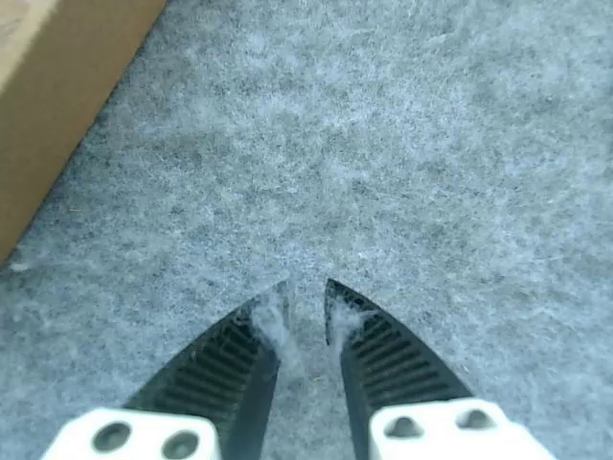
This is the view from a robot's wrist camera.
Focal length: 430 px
What's the z-distance of point 79,252 from the camera?
A. 13.7 cm B. 6.4 cm
A.
does the box wall at 57,106 sit further than 9 cm away from the lens
A. Yes B. No
A.
I need the actual distance from the box wall at 57,106 to point 79,31, not the on-screen one.
2.2 cm.
